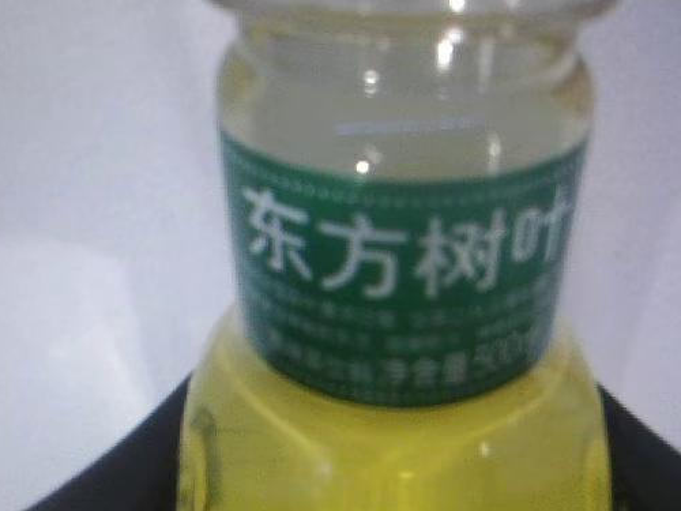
Going straight from the surface at (38, 19) to the surface at (128, 183) covers 37 millimetres.
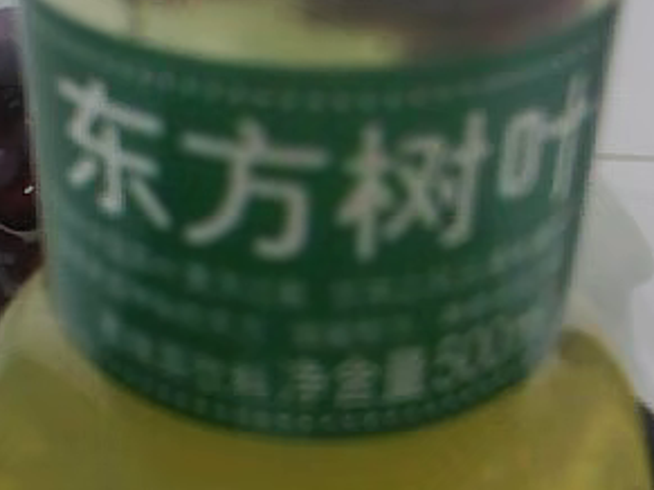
Going straight from the surface at (646, 378) to the surface at (23, 266) covers 173 millimetres.
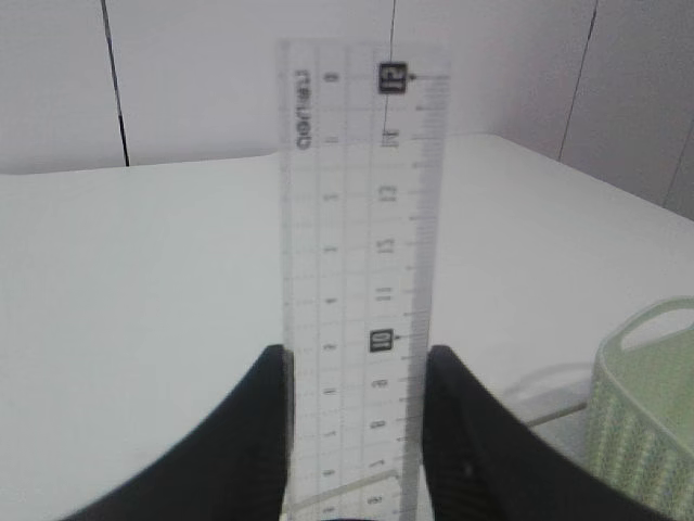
Going straight from the surface at (31, 458) to the surface at (464, 337) covers 300 millimetres.
